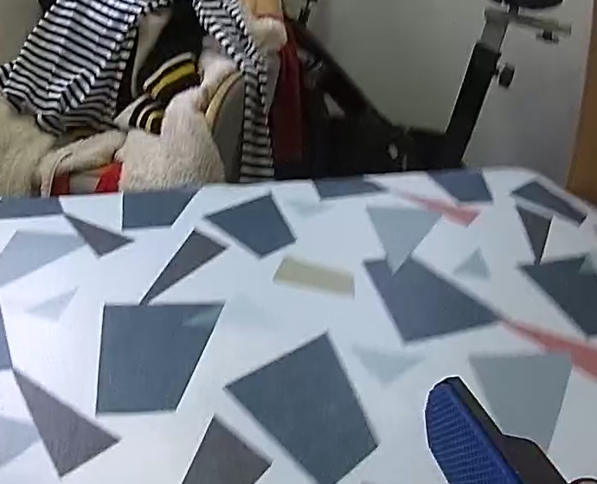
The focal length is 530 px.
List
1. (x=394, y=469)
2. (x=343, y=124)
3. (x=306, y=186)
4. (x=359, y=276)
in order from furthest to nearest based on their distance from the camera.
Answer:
(x=343, y=124), (x=306, y=186), (x=359, y=276), (x=394, y=469)

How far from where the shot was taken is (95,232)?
0.62 meters

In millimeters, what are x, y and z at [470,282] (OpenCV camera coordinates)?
(188, 43, 557)

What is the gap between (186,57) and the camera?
0.92m

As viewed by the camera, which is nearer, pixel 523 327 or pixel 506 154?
pixel 523 327

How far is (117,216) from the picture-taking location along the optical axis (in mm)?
659

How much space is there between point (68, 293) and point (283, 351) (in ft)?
0.76

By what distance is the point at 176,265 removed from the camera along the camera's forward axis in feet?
1.85

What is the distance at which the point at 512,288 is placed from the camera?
547mm

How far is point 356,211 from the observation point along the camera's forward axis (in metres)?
0.69

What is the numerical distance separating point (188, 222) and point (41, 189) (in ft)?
1.46

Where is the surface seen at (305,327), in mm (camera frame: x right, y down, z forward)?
(8, 78, 487)

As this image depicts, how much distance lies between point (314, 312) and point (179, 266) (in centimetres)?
16.1

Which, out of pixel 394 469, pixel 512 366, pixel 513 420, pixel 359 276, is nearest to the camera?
pixel 394 469

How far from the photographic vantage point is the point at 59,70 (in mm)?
930

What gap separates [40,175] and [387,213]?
648 mm

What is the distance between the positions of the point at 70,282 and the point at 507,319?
0.45 m

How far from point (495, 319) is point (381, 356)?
5.21 inches

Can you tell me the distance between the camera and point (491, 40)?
42.33 inches

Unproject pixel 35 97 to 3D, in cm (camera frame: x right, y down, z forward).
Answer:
(-50.7, -28.6, 92.0)

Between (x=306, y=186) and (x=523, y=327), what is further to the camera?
(x=306, y=186)

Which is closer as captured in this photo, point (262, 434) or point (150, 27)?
point (262, 434)

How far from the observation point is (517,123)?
4.449ft
